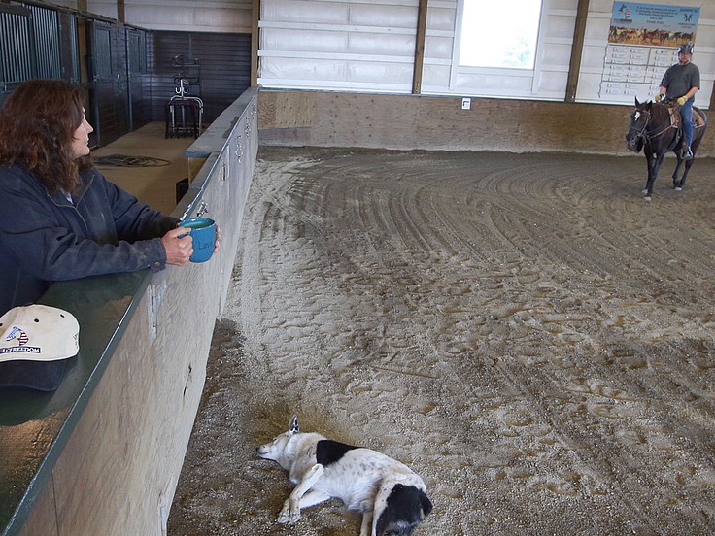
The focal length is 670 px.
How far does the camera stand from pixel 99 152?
10.8 metres

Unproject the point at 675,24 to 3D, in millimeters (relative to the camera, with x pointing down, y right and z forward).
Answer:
(-4973, 6441, 14352)

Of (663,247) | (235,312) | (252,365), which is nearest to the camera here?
(252,365)

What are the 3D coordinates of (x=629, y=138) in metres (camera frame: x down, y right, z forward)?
(-1.90, 3.94, 10.22)

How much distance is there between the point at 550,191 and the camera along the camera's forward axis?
9867 mm

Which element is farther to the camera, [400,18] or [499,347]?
[400,18]

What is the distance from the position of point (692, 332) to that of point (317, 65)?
405 inches

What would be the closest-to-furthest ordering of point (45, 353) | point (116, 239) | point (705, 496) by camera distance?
point (45, 353), point (116, 239), point (705, 496)

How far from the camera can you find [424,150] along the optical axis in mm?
13910

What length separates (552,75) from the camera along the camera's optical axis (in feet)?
46.9

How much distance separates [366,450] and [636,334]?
2693 mm

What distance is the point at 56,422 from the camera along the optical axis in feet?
3.68

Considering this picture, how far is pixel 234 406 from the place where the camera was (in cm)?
359

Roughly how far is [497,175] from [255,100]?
14.1ft

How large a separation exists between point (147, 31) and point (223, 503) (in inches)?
621

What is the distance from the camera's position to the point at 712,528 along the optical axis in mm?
2924

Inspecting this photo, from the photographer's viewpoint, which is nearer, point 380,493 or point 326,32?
point 380,493

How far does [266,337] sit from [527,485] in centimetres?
198

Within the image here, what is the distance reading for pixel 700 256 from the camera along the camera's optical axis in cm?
682

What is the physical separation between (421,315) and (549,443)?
1.65 m

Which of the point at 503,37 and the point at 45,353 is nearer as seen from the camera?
the point at 45,353

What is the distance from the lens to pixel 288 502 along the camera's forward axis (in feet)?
9.11

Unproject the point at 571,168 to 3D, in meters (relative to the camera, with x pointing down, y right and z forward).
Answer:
(-1.78, 3.78, 12.35)
